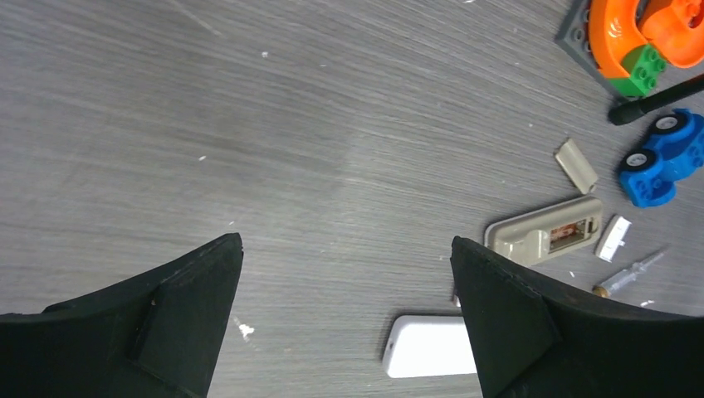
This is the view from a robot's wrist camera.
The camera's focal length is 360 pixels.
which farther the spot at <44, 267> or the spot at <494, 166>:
The spot at <494, 166>
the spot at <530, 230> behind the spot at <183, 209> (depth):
90 mm
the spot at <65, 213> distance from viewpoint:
199 mm
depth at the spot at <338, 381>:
304 mm
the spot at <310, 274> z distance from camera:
266 mm
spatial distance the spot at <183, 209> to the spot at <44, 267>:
80 mm
